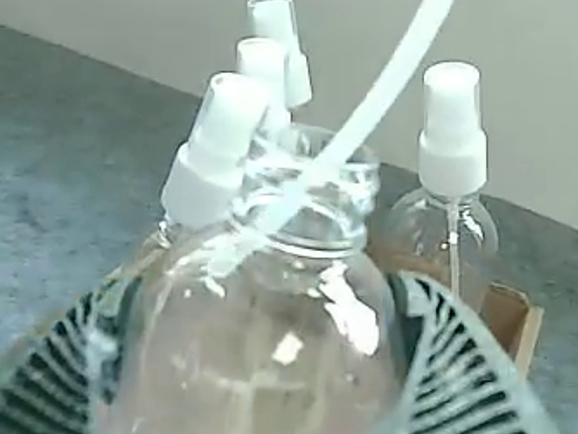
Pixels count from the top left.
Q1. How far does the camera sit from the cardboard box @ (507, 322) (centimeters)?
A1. 33.5 centimeters.

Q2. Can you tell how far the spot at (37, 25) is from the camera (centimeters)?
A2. 60.0 centimeters.

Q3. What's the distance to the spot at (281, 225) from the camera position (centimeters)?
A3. 10.6 centimeters.

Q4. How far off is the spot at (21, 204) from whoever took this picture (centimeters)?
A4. 40.7 centimeters.

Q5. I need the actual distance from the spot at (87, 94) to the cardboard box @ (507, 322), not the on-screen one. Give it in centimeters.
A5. 32.8 centimeters.

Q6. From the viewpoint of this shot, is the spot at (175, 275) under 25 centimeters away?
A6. Yes.

